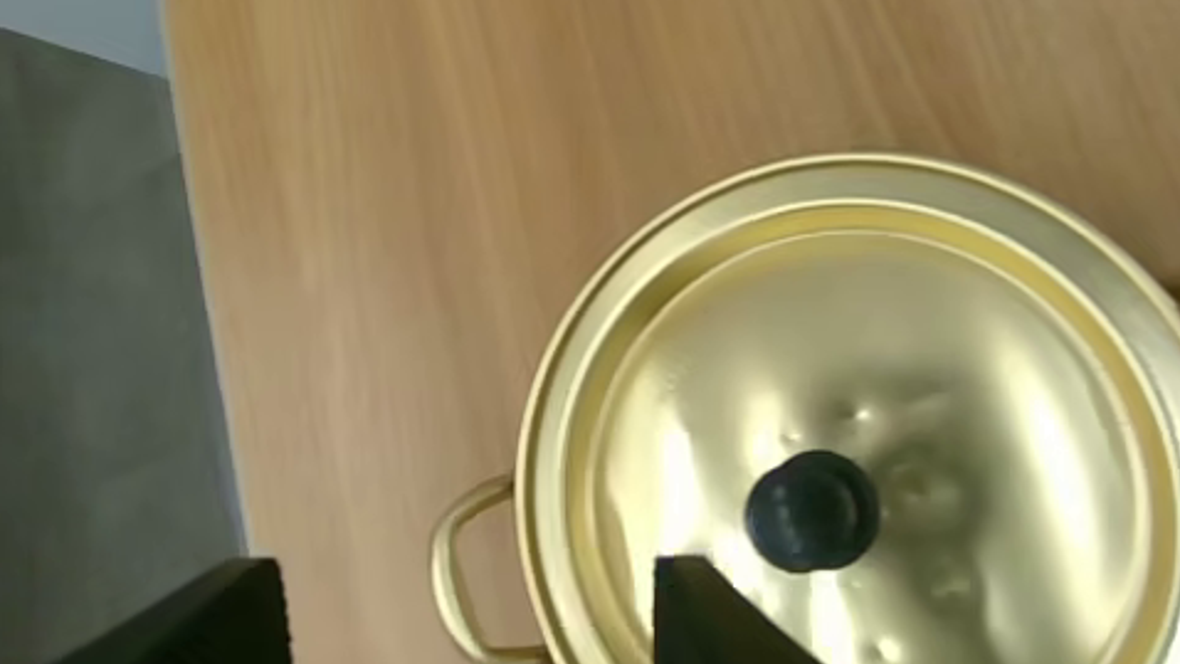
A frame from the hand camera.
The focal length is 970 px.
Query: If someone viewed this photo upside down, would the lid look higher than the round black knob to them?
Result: no
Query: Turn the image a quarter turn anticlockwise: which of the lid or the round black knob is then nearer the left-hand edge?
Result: the lid
